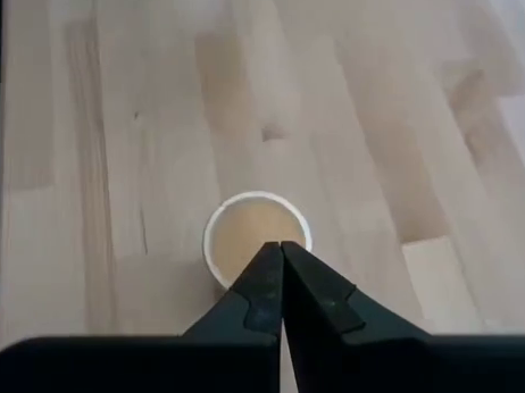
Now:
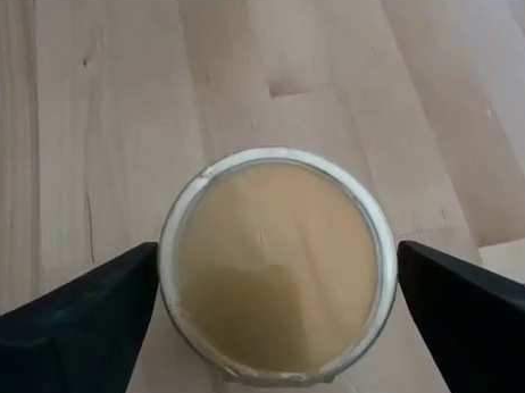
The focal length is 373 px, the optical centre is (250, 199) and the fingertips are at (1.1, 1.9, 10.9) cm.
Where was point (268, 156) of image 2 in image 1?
[257, 198]
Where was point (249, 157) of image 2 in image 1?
[247, 199]
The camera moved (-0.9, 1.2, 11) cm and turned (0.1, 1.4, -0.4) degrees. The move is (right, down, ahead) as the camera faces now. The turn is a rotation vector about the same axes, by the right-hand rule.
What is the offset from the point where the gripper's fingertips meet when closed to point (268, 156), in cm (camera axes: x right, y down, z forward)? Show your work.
In image 1: (257, 198)
Lens distortion: small
With the camera's turn undone = (257, 198) rotated by (-0.1, -1.4, 0.4) degrees = (248, 199)
Disparity in y = 199 - 156 = 43 px
Pixels from centre = 199 - 199 = 0 px
Depth = (focal length · move down - pixels from centre · move ahead) / disparity = (373 · 1.2 - 0 · 11) / 43 = (447.6 - 0) / 43 = 447.6 / 43 = 10.4 cm
Right of the camera = (x - centre x) · depth / focal length = (268 - 250) · 10.4 / 373 = 0.5 cm
Down from the camera = (y - centre y) · depth / focal length = (156 - 199) · 10.4 / 373 = -1.2 cm
From the fingertips = (right, down, depth) - fingertips = (0.5, -1.2, 10.4) - (1.1, 1.9, 10.9) = (-0.6, -3.1, -0.5) cm
Between the fingers? no
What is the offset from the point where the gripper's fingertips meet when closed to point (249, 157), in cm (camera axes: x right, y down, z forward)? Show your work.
In image 1: (247, 199)
Lens distortion: small
With the camera's turn undone = (247, 199) rotated by (-0.1, -1.4, 0.4) degrees = (238, 200)
Disparity in y = 200 - 157 = 43 px
Pixels from centre = 200 - 199 = 1 px
Depth = (focal length · move down - pixels from centre · move ahead) / disparity = (373 · 1.2 - 1 · 11) / 43 = (447.6 - 11) / 43 = 436.6 / 43 = 10.2 cm
Right of the camera = (x - centre x) · depth / focal length = (249 - 250) · 10.2 / 373 = 0.0 cm
Down from the camera = (y - centre y) · depth / focal length = (157 - 199) · 10.2 / 373 = -1.1 cm
From the fingertips = (right, down, depth) - fingertips = (0.0, -1.1, 10.2) - (1.1, 1.9, 10.9) = (-1.1, -3.0, -0.7) cm
Between the fingers? no
